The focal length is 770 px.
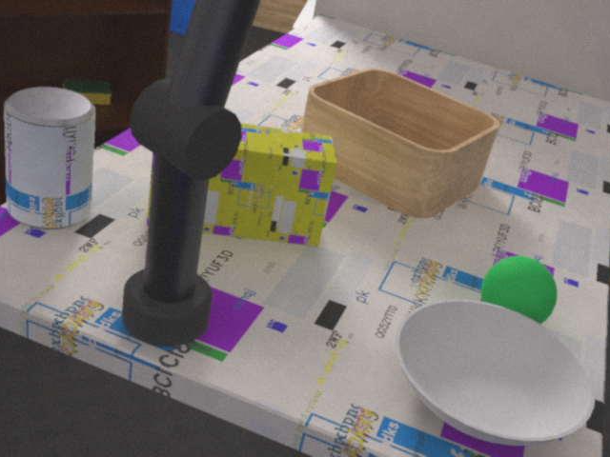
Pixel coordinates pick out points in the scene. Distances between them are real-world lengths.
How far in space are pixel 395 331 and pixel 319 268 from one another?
4.06 inches

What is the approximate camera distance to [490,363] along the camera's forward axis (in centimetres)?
64.6

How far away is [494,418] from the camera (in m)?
0.59

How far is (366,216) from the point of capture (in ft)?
2.72

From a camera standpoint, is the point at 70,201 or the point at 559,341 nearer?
the point at 559,341

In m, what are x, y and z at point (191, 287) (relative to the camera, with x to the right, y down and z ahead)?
(-0.088, 0.045, 0.595)

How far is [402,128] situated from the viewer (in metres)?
1.00

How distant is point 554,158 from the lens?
106.2cm

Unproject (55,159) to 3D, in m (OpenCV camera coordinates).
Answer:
(-0.213, -0.059, 0.665)

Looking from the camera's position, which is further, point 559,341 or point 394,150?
point 394,150

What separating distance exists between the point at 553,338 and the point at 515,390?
57 millimetres

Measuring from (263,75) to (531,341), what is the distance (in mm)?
628

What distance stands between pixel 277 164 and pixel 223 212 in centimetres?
7.3

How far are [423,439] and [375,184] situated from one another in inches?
14.07

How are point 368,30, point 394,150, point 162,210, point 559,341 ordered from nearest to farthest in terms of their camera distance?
1. point 162,210
2. point 559,341
3. point 394,150
4. point 368,30

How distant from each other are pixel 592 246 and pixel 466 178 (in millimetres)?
163

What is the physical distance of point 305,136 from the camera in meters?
0.75

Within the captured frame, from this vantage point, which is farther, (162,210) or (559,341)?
(559,341)

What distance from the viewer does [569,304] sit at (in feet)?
2.47

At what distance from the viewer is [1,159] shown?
7.042 ft

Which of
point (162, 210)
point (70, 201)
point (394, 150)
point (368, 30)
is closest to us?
point (162, 210)

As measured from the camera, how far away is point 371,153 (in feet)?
2.77

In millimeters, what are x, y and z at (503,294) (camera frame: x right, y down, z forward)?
(174, 58, 665)
